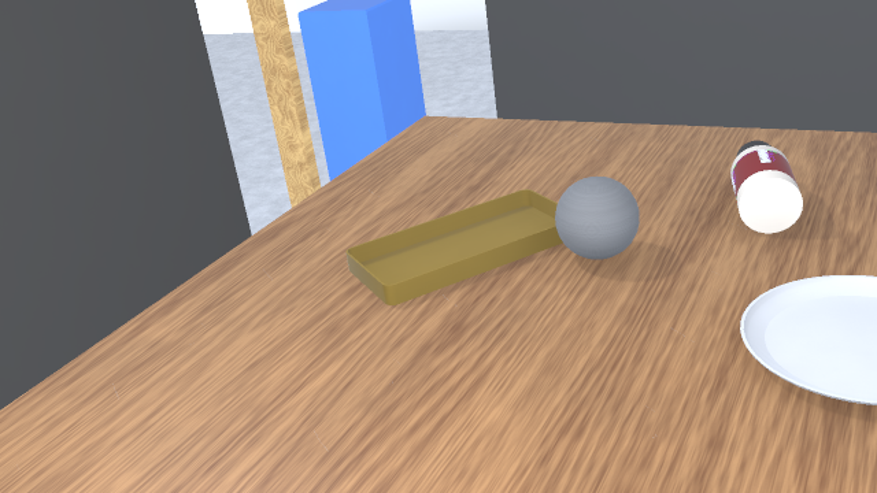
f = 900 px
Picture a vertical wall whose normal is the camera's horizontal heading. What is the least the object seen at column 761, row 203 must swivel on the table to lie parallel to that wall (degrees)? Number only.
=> 79
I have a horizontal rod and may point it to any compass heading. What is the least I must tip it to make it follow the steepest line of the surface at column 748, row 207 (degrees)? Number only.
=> 90
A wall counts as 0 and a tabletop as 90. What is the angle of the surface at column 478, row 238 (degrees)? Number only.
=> 90
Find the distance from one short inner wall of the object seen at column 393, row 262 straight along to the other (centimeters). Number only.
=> 16.5
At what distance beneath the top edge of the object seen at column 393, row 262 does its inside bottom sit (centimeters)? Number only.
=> 1.4
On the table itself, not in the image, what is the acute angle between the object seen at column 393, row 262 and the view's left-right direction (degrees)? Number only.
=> 28
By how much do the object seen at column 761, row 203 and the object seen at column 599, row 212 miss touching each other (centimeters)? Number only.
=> 7.4
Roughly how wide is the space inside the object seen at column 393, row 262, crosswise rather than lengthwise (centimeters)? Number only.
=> 7.5
